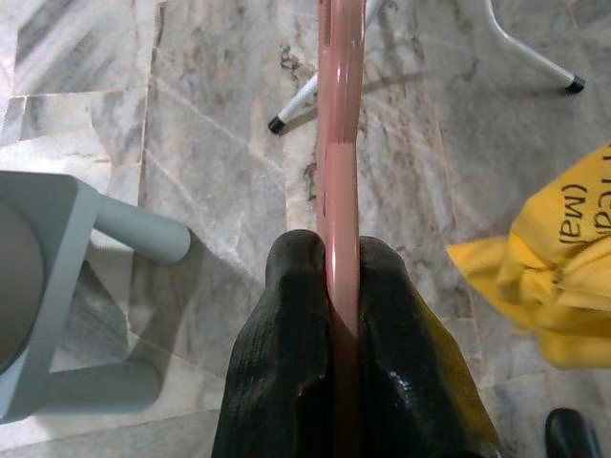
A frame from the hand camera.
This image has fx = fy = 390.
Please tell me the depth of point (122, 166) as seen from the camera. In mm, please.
866mm
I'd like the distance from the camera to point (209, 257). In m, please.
0.781m
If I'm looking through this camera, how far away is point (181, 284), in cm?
77.2cm
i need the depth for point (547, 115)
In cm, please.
78.5cm
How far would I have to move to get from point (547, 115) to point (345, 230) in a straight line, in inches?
35.3in
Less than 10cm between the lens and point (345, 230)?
Yes
